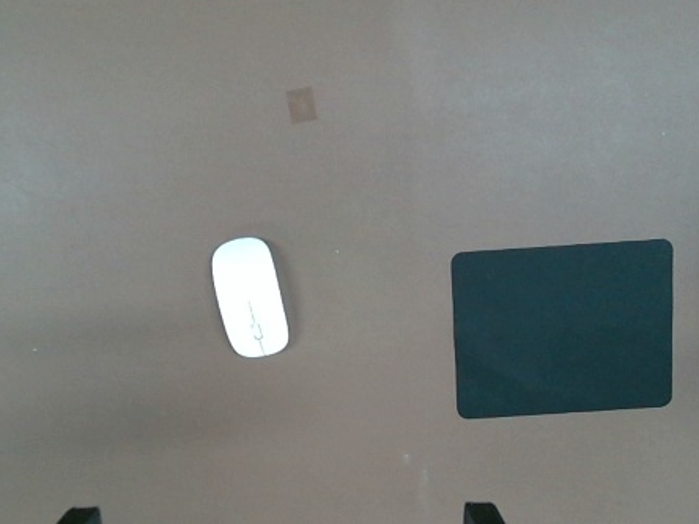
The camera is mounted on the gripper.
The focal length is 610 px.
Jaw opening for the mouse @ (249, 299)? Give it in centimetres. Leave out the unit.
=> 6.0
